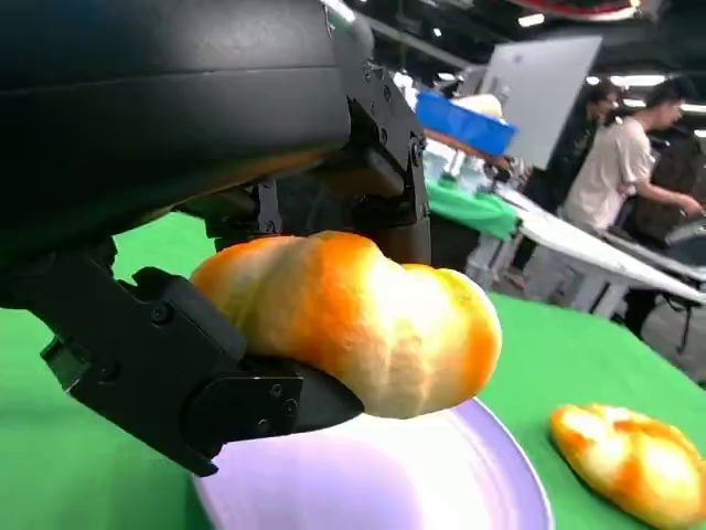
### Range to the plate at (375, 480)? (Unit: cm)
Close to 23.6 cm.

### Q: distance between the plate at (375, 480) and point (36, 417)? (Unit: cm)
Somewhere around 17.1 cm.

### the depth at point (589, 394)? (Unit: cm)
I'd say 44.2 cm.

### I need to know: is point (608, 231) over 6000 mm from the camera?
No.

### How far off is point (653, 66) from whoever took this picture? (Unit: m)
Approximately 4.053 m.

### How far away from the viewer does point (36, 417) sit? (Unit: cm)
20.4 cm, roughly.

